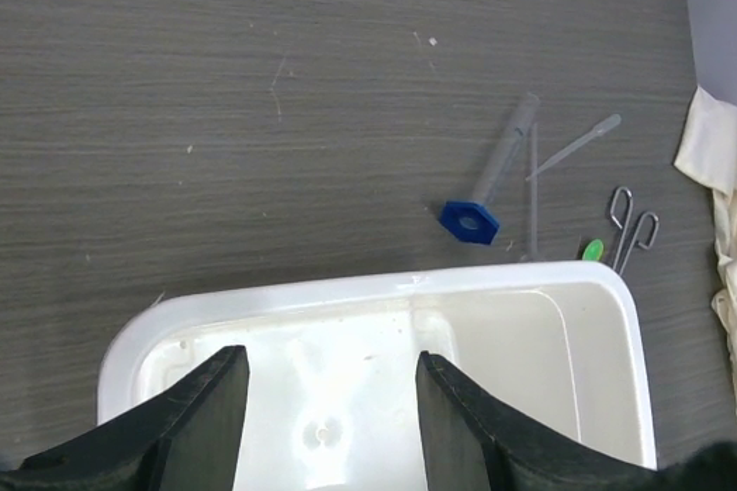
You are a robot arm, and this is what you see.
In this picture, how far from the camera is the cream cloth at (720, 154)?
It's 668 mm away.
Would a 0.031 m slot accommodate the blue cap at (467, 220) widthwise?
Nope
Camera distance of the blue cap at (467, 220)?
Looks like 497 mm.
